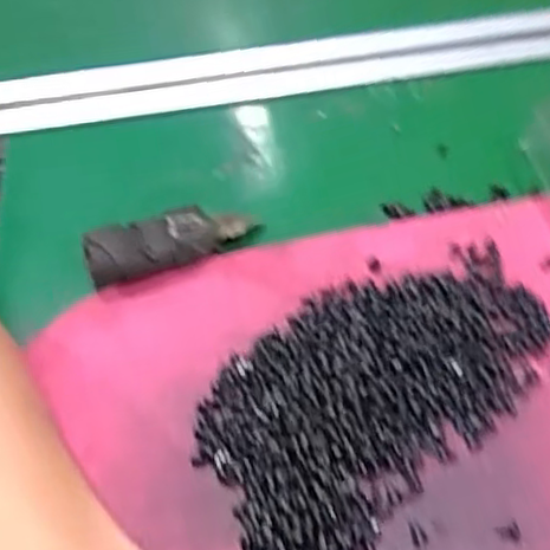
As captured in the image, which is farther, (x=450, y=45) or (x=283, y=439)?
(x=450, y=45)

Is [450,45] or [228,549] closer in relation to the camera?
[228,549]

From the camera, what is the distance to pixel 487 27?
1.412 ft

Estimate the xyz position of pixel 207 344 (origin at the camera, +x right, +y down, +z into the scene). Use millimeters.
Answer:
(-24, 24, 305)

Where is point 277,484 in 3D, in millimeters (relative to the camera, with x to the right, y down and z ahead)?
(1, 65, 273)

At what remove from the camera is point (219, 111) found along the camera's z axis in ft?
1.310

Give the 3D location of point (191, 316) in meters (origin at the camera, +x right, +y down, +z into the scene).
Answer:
(-0.031, 0.015, 0.314)

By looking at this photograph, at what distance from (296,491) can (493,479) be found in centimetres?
6.5

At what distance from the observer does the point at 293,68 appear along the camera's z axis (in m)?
0.422

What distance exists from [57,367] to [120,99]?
0.531 ft

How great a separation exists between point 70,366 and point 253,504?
3.42 inches

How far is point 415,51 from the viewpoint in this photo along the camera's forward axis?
427 mm

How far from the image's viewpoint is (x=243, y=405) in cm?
28.8

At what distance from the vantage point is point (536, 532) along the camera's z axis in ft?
0.865

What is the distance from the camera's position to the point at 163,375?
0.298m

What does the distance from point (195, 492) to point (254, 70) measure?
0.231 meters

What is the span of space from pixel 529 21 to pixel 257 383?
0.882 feet

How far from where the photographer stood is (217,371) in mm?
297

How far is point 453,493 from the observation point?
27.4 cm

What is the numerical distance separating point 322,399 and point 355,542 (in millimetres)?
45
